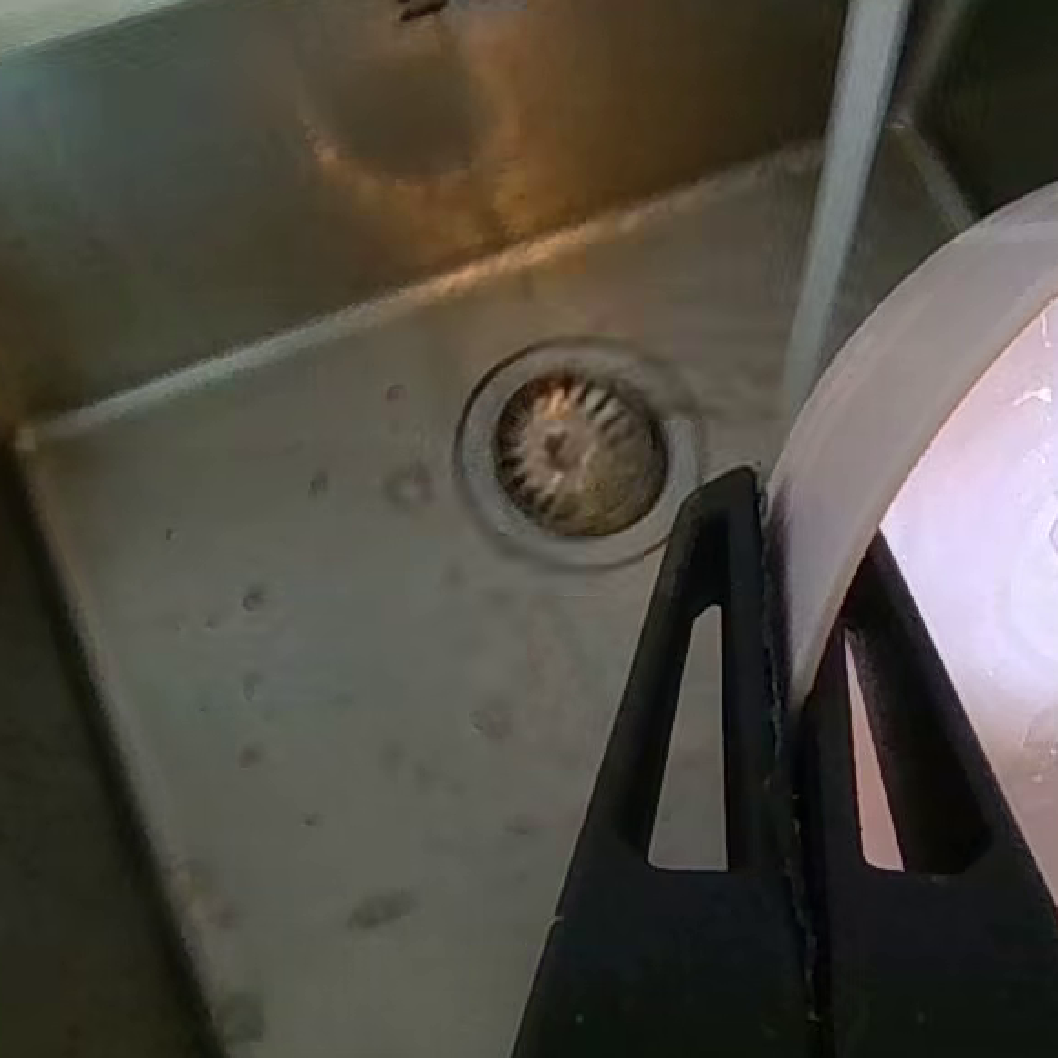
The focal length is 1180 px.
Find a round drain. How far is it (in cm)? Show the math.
Position in the image: (575, 429)
Endpoints: (458, 454), (697, 454)
Apparent size = 697 − 458 = 239 px
True size ≈ 11.2 cm
Depth = focal length × true size ÷ apparent size = 1180 × 11.2 ÷ 239 = 55.3 cm
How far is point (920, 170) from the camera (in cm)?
59.9
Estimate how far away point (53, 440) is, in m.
0.529
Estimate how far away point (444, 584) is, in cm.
53.5
